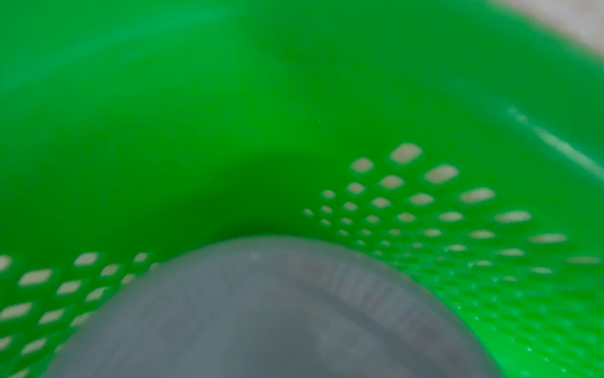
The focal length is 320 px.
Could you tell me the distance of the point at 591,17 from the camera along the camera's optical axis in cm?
16.4

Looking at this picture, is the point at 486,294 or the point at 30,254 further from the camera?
the point at 486,294

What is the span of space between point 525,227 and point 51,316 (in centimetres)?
10.2

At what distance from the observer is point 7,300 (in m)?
0.056

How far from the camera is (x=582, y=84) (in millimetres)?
47

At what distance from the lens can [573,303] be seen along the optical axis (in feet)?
0.272

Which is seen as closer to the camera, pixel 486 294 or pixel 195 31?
pixel 195 31

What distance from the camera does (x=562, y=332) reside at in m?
0.101

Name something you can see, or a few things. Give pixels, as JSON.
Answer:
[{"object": "canister", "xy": [267, 370]}, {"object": "basket", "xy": [202, 71]}]

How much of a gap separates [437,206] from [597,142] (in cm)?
2.9

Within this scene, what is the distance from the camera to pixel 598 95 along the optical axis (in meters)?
0.047

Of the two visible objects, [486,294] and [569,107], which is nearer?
[569,107]

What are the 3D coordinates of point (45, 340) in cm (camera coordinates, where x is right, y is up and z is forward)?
(-6.2, -3.4, 7.2)

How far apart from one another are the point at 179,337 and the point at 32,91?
39mm

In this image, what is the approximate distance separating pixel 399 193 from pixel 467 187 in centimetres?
1.5

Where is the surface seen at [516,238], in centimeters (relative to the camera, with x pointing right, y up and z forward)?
(4.3, -0.9, 7.1)

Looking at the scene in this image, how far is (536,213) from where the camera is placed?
0.201ft

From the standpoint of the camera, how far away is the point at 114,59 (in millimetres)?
41
